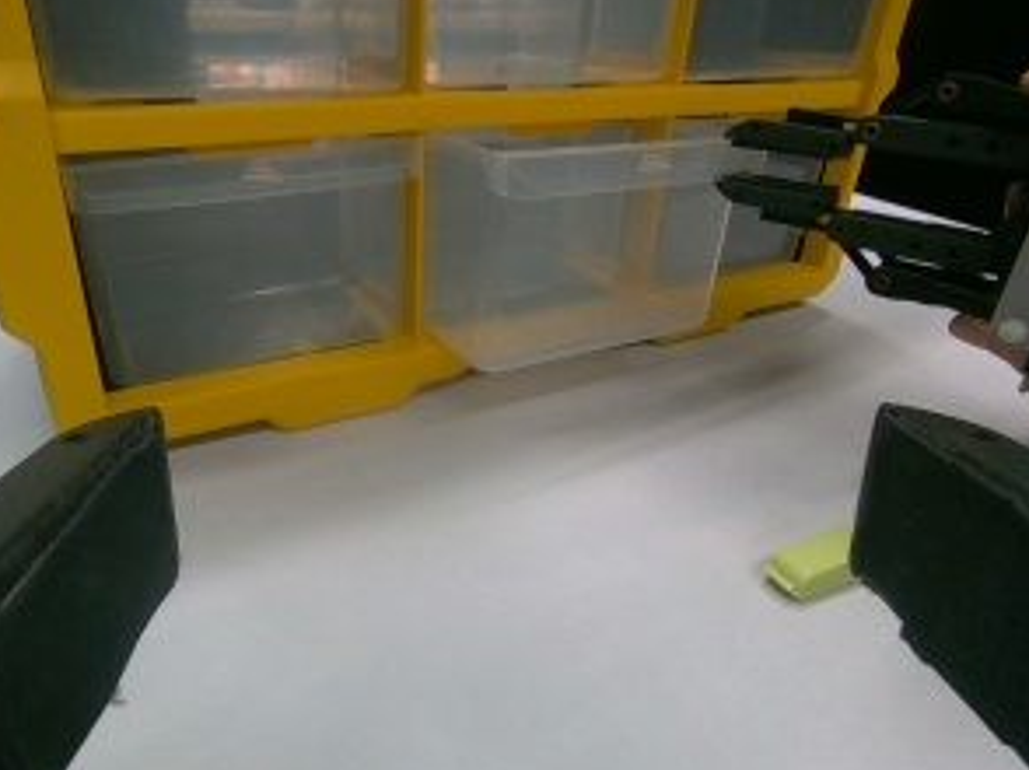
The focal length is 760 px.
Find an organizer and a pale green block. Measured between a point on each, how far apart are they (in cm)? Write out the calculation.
Organizer: at (337, 183), depth: about 25.6 cm
Pale green block: at (810, 575), depth: about 21.8 cm
Difference across the image: about 18.8 cm
Depth difference = 25.6 - 21.8 = 3.8 cm
Straight-line distance = sqrt(difference across the image^2 + depth difference^2) = sqrt(18.8^2 + 3.8^2) = 19.2 cm
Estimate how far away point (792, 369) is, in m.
0.35
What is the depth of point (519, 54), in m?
0.28
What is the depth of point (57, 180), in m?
0.21
